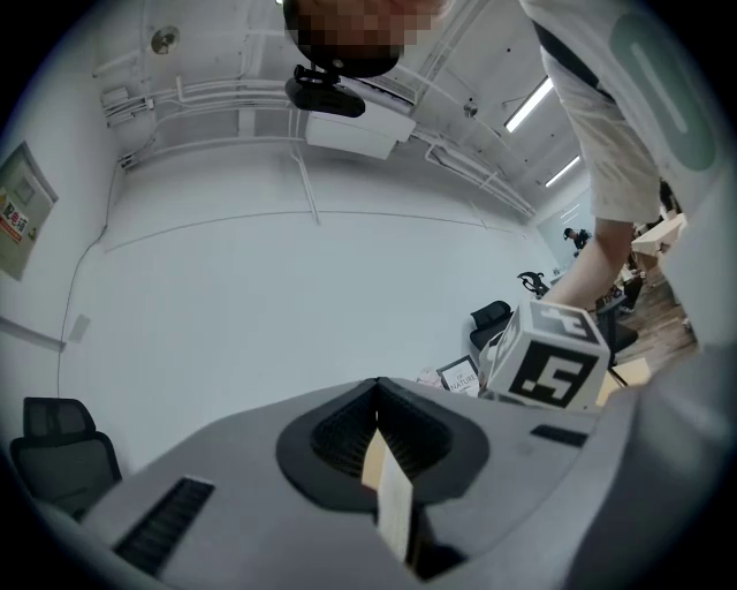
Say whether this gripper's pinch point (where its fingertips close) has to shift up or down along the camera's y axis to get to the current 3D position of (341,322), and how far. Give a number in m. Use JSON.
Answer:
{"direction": "down", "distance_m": 0.087}

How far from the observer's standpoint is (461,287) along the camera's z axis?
1.388m

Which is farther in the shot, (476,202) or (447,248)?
(476,202)

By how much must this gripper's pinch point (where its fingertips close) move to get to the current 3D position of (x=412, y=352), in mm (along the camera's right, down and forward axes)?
(245, 282, 872)

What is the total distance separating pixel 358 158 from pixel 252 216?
1359mm

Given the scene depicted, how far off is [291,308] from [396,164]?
2.143m

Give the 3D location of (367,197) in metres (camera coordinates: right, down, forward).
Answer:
(-0.017, -0.837, 1.374)

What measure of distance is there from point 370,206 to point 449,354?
1269 mm

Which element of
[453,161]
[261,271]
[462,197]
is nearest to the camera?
[261,271]

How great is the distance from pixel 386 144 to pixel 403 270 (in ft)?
4.136

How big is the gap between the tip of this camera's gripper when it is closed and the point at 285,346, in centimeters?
77.2

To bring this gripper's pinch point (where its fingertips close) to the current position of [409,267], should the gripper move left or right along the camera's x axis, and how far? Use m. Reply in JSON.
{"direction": "right", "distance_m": 0.276}

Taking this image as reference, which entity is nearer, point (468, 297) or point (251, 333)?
point (251, 333)

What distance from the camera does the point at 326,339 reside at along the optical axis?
2.728ft

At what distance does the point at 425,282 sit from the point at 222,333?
1.255m

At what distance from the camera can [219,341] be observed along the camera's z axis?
24.55 inches

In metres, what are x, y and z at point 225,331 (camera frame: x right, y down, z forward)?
(-0.660, 0.165, 0.651)

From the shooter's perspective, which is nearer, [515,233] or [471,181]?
[471,181]

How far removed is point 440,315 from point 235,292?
1249 mm

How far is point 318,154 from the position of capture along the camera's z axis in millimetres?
1384

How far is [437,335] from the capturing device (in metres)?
1.096

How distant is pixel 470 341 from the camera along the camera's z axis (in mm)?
1199

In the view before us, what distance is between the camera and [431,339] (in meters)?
1.066

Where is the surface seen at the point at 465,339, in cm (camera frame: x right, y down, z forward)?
(71.8, 33.1, 118.8)

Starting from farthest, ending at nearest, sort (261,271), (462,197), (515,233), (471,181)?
(515,233) > (462,197) > (471,181) > (261,271)

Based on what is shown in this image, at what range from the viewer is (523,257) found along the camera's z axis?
251.1cm

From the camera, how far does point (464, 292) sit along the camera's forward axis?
4.533 feet
